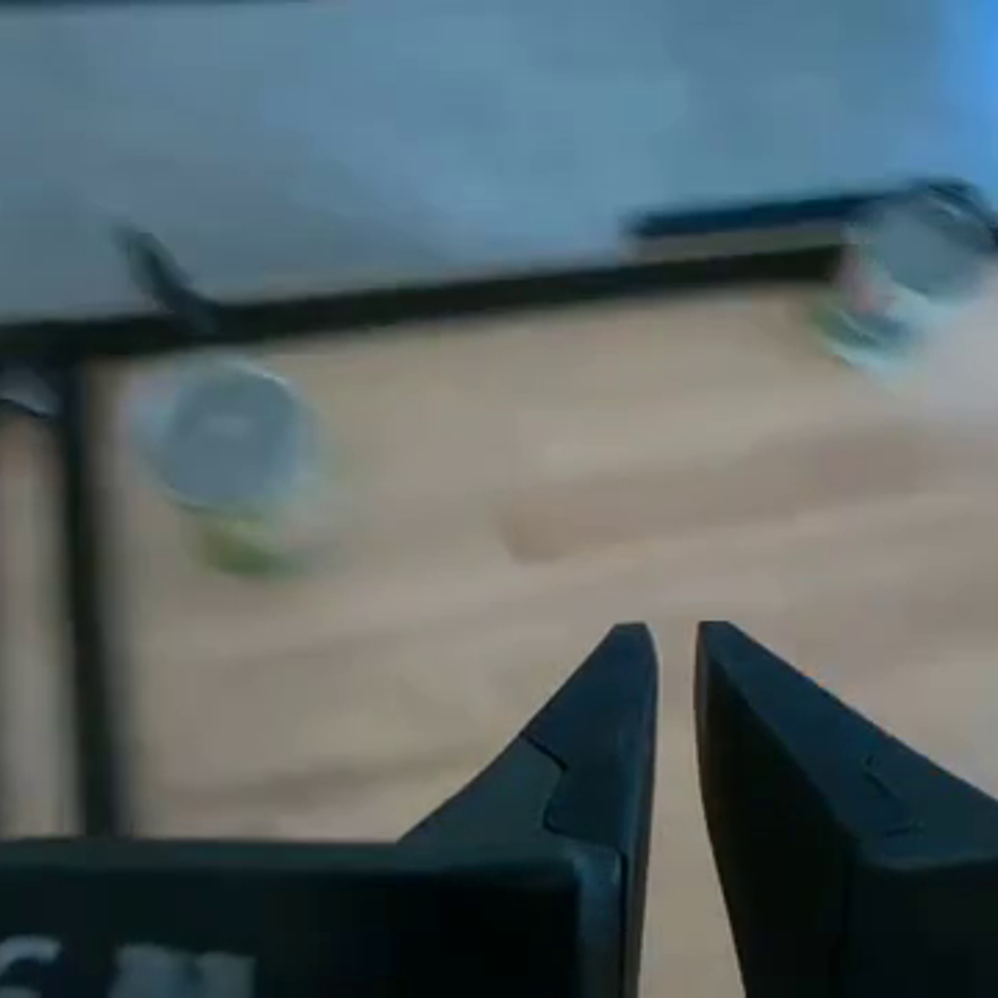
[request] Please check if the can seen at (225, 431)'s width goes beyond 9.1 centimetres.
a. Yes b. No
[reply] b
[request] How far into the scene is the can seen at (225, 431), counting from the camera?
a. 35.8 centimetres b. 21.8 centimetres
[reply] a
